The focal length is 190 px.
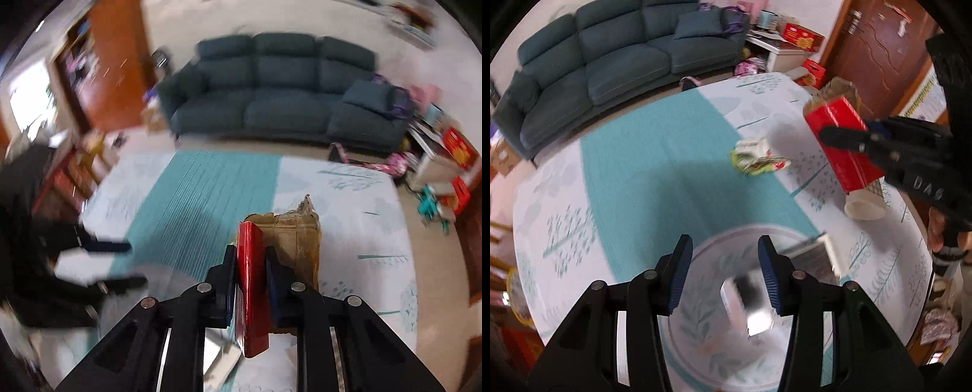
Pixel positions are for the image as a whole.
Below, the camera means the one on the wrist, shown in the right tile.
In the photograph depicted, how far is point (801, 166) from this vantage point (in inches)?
10.59

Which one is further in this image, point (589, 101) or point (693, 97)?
point (589, 101)

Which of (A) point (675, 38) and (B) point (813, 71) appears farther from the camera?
(B) point (813, 71)

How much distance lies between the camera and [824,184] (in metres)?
0.260

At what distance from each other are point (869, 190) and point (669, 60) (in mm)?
1494

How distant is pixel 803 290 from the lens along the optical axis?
6.7 cm

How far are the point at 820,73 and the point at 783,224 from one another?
2.187 meters

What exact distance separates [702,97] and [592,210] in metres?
0.270

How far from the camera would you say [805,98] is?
368 mm

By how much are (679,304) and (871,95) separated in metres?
2.452

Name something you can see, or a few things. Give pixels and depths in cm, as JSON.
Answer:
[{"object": "table", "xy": [641, 187], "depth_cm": 22.2}, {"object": "silver tray", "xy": [809, 262], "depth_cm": 18.1}]

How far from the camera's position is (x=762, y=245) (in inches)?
4.28

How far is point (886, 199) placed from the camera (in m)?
0.268

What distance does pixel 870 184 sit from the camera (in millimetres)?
208

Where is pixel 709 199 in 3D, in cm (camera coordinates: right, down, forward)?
(-2.1, 1.0, 22.5)

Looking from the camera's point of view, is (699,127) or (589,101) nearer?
(699,127)

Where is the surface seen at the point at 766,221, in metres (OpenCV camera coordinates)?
(0.048, 0.037, 0.221)

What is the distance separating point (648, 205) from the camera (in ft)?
0.697
